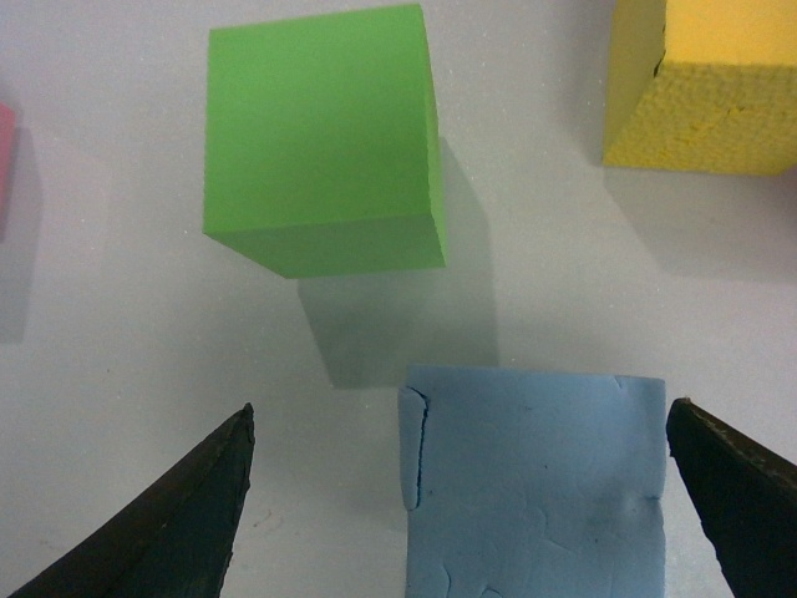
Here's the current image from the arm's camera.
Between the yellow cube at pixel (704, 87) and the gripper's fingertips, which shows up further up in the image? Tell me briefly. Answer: In the image, the yellow cube at pixel (704, 87) appears further up.
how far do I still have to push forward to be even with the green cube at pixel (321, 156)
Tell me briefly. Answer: Roughly 61 millimetres ahead of the tips.
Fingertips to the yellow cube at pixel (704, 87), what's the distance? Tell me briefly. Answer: 115 millimetres, roughly.
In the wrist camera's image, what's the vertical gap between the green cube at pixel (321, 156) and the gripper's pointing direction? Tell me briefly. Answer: 37 millimetres up in the tool frame.
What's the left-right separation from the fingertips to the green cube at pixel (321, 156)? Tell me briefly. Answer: Around 29 millimetres left.
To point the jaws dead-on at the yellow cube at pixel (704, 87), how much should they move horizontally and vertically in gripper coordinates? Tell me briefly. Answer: Move 74 millimetres right and 54 millimetres up.
